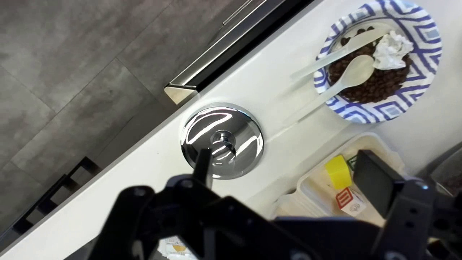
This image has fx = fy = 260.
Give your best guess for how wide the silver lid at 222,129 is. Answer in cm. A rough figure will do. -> 13
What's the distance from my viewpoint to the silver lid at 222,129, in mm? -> 396
